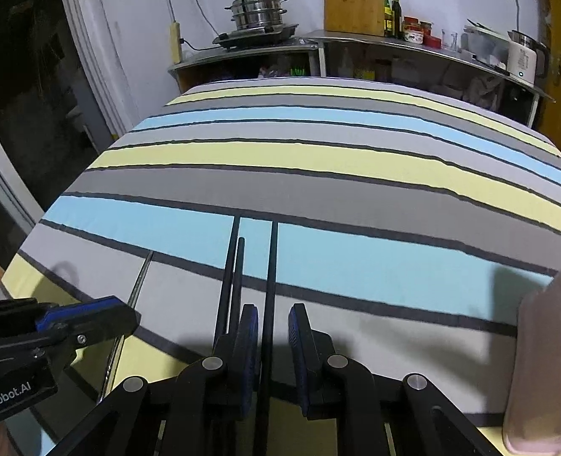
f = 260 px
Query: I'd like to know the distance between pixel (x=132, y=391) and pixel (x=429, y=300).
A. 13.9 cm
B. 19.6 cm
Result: A.
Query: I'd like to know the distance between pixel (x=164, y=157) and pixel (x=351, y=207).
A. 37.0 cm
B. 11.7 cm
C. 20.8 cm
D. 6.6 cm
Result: C.
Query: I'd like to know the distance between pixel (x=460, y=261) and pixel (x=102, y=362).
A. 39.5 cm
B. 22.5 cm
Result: B.
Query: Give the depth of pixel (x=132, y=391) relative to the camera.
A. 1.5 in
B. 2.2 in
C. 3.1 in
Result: B.
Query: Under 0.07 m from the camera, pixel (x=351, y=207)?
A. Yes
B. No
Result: B.
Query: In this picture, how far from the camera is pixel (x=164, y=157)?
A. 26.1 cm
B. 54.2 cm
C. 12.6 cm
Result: A.
